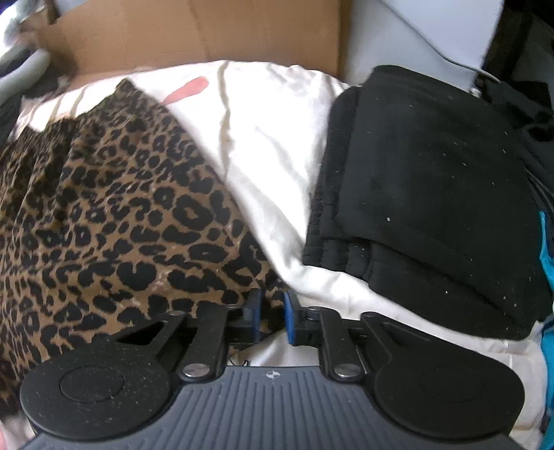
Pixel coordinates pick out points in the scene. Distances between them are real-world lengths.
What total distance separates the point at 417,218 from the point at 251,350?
0.461 ft

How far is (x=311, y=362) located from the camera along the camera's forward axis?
0.467 ft

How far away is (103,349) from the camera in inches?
2.06

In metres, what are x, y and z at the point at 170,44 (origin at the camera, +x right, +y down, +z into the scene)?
(-0.190, -0.331, 0.337)

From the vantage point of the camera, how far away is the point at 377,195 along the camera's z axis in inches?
6.81

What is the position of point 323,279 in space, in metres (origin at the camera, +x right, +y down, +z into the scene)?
(0.032, 0.033, 0.167)

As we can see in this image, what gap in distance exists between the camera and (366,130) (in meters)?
0.202

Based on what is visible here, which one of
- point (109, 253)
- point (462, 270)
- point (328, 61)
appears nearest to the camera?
point (462, 270)

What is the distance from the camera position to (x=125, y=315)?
0.481 feet

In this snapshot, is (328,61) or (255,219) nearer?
(255,219)

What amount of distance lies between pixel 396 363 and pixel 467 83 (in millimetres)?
372

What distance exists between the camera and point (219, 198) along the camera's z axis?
0.637ft

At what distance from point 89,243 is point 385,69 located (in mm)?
374

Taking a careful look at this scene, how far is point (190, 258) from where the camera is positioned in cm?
16.9

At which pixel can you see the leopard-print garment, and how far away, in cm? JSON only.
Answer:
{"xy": [117, 221], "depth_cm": 18.9}

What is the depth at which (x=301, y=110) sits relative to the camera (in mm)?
253

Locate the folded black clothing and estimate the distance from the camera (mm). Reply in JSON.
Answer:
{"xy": [432, 194], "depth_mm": 165}

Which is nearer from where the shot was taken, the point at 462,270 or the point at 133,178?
the point at 462,270

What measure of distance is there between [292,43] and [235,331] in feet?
1.223
